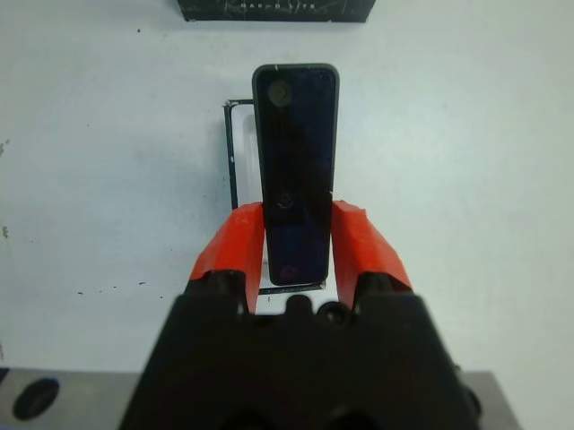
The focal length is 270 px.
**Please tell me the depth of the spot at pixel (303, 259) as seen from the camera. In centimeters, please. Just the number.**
13

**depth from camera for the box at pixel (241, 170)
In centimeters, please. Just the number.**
14

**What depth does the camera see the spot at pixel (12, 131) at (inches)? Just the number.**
6

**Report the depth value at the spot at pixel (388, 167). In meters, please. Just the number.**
0.17

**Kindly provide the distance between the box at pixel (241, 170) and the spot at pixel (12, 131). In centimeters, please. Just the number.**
14

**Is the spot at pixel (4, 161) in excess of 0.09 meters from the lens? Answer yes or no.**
Yes

